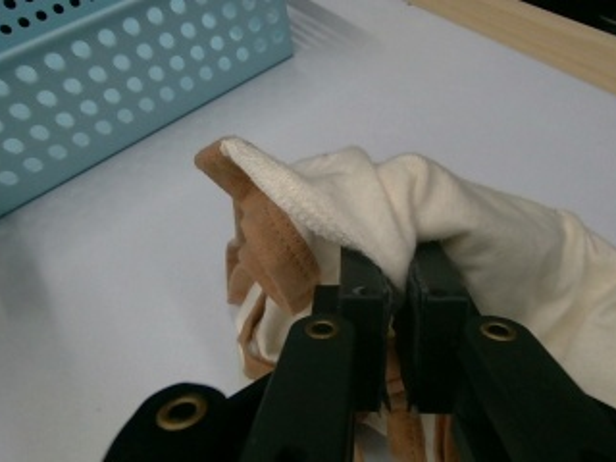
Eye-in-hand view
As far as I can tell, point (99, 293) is 228 millimeters from the camera.
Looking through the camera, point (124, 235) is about 249 millimeters away.
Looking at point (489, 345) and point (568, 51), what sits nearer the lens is point (489, 345).
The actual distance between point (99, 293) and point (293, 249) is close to 165 millimeters.
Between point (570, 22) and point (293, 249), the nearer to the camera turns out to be point (293, 249).
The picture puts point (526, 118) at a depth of 249 millimeters.
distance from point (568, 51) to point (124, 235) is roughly 351 millimeters
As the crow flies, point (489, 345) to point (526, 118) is 232 millimeters.
